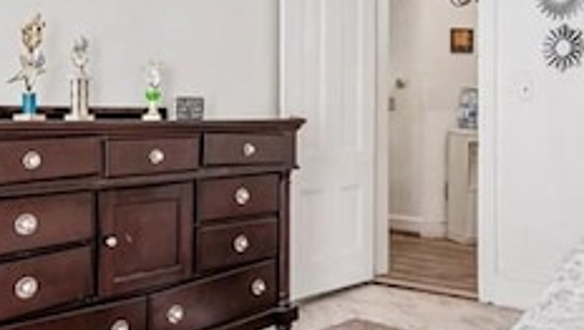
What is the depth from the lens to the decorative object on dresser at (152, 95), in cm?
284.7
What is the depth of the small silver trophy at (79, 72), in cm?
251.0
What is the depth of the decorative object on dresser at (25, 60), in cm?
244.1
